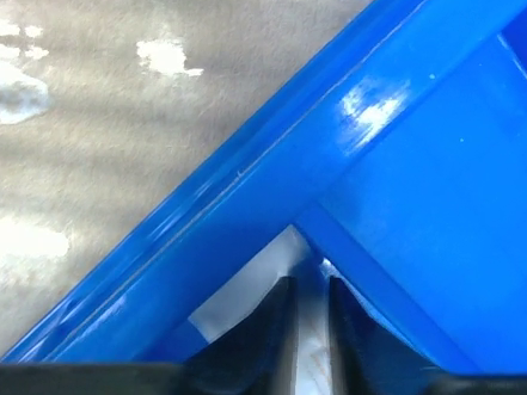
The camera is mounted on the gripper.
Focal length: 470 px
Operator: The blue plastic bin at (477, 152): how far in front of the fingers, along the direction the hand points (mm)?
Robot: 41 mm
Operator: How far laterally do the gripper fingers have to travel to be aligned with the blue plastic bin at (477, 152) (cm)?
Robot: 5.6 cm right
